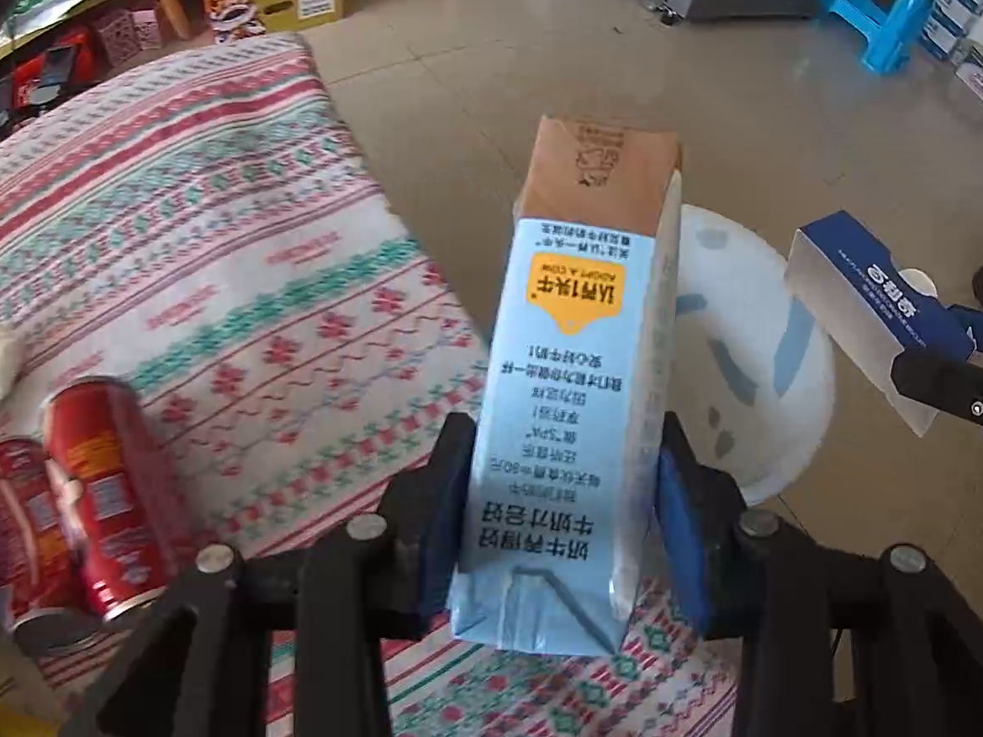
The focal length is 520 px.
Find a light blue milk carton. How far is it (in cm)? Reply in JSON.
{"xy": [579, 358], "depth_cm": 10.3}
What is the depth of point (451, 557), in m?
0.086
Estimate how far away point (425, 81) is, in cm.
81.0
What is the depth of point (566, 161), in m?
0.114
